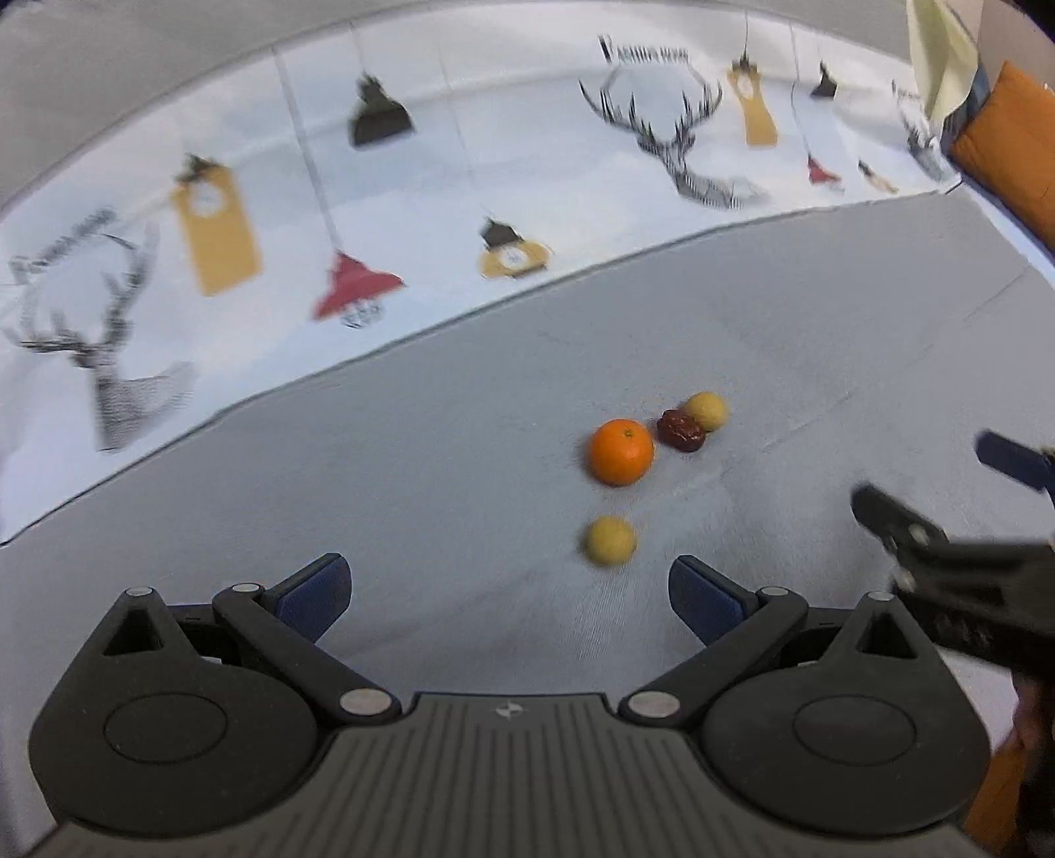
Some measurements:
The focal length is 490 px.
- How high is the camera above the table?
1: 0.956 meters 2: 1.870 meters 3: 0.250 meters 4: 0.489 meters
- 3: 0.250 meters
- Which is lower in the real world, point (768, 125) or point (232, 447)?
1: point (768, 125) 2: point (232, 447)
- 2: point (232, 447)
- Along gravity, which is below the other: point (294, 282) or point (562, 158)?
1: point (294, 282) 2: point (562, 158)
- 1: point (294, 282)
